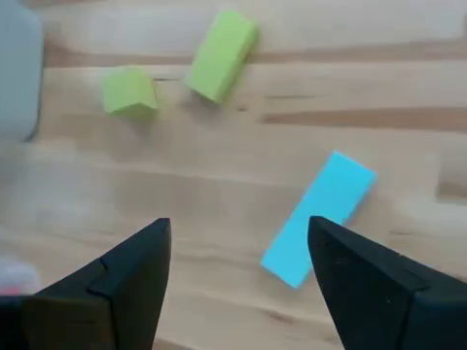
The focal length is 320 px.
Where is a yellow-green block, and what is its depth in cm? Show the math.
Position in the image: (230, 42)
Opposite edges: (201, 44), (242, 65)
Size in pixels = √((242 − 201)² + (65 − 44)²) = 46 px
Actual size ≈ 3.3 cm
Depth = focal length × actual size / size in pixels = 320 × 3.3 / 46 = 23.0 cm
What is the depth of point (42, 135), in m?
0.298
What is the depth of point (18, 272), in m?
0.296
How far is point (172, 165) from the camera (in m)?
0.254
